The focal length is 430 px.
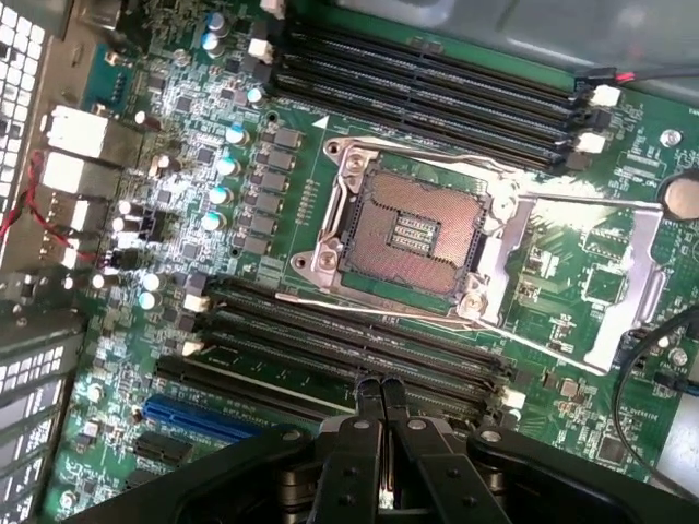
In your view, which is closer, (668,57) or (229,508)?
(229,508)

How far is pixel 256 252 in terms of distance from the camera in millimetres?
200

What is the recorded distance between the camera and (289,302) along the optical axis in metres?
0.201

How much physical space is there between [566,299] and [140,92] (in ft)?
0.741

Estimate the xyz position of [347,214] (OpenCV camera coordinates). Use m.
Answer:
(0.000, -0.025, 0.203)

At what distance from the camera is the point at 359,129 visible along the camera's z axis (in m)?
0.202

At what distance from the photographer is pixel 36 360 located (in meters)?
0.185

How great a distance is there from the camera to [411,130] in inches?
7.72

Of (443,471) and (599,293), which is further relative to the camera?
(599,293)

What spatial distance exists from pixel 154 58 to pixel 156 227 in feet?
0.269

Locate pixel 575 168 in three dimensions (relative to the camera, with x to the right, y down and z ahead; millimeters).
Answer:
(95, -41, 178)

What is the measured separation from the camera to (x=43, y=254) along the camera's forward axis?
0.196 metres

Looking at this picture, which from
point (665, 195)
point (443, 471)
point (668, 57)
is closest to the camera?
point (443, 471)

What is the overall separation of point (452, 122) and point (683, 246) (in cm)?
12.0

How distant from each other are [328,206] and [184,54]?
0.328 ft

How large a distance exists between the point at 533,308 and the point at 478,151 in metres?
0.078

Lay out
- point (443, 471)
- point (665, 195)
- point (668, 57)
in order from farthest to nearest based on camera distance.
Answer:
point (665, 195) → point (668, 57) → point (443, 471)

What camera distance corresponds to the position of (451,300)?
0.653 ft

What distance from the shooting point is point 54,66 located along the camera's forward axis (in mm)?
175

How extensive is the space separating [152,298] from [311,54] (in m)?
0.136

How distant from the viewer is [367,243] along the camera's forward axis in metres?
0.202

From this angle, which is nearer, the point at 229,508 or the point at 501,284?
the point at 229,508

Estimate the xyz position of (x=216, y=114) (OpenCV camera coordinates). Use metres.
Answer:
(-0.063, -0.073, 0.205)
